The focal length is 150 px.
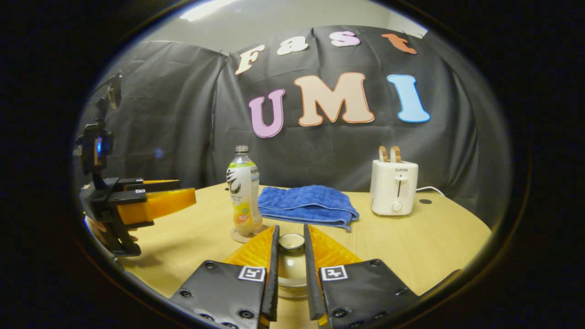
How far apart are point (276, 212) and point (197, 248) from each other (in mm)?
256

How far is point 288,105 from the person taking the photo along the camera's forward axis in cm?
77.1

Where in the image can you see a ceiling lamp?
(205, 8)

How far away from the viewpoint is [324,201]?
43.1cm

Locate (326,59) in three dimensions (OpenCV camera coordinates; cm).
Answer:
(19.7, -73.1, 62.7)

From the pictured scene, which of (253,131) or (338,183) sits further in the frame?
(253,131)

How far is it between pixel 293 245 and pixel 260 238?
3.0 cm

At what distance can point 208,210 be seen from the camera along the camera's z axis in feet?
1.42

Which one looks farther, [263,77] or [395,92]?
[263,77]

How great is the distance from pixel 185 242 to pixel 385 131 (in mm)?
864

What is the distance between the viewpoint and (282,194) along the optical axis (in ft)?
1.79

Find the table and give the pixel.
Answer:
[411,247]

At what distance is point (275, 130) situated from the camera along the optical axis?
828 mm

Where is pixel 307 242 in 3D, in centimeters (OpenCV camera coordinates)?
(1.2, 7.0, 10.7)

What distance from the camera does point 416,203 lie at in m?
0.40

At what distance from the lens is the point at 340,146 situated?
698mm

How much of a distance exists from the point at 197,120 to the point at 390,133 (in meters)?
1.21

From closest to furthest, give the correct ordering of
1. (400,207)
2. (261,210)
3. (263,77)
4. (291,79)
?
(400,207), (261,210), (291,79), (263,77)

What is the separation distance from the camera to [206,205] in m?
0.48
